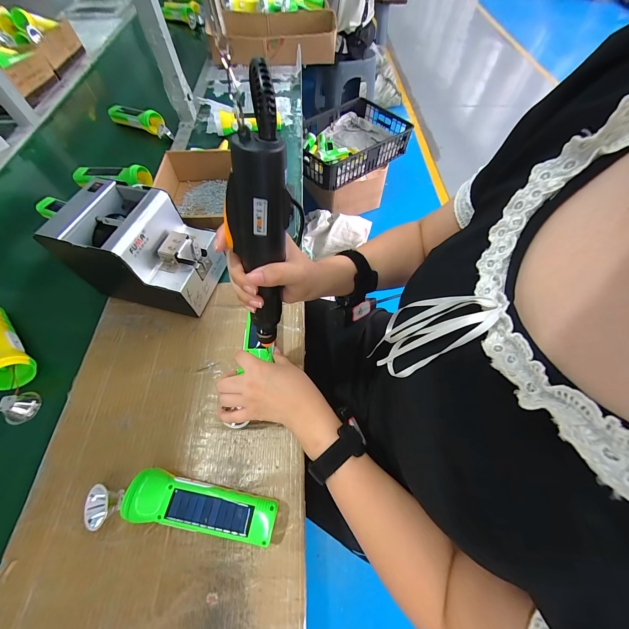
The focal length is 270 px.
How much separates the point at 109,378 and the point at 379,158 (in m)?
1.425

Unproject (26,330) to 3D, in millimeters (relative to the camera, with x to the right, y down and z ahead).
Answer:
(-486, 27, 453)

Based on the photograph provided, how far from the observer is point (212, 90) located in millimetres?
833

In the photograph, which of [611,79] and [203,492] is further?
[203,492]

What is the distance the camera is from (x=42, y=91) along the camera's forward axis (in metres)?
0.781

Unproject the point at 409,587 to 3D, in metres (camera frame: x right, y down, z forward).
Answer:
(0.082, 0.238, 0.233)

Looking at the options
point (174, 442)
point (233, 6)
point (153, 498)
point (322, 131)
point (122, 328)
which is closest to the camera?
point (153, 498)

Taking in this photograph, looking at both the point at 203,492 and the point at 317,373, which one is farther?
the point at 317,373

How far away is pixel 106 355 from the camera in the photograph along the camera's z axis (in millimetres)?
414

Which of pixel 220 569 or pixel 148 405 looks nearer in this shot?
pixel 220 569

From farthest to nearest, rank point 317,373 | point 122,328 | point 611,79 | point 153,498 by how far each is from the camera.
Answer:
point 317,373, point 122,328, point 153,498, point 611,79

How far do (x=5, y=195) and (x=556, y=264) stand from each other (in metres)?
1.179

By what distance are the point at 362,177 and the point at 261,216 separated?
4.326 ft

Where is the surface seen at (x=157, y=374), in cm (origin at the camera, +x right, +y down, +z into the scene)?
(-23.5, 9.0, 40.3)

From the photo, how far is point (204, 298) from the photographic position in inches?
17.69

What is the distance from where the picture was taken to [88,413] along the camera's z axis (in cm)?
37.2

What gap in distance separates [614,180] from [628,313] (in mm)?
88

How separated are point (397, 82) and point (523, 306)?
264.3 cm

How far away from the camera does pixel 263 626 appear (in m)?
0.277

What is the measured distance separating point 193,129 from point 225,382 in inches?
28.70

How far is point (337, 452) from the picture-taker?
0.287 metres

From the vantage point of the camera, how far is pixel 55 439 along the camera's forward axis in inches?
13.94

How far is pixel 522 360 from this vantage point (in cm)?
16.5
